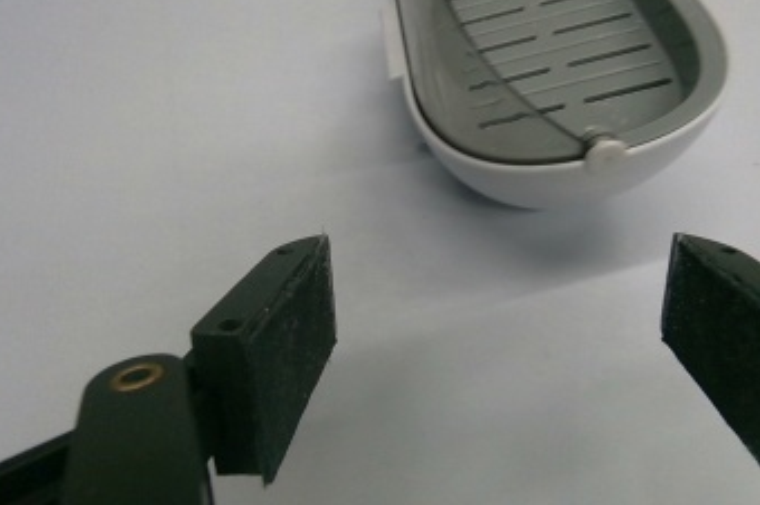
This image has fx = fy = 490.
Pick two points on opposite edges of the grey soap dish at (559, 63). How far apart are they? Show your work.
Actual size ≈ 8.6 cm
Edges: (405, 88), (720, 88)
Size in pixels = 720 - 405 = 315 px
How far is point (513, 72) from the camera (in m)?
0.157
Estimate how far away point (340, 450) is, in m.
0.118
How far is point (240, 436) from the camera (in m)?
0.067
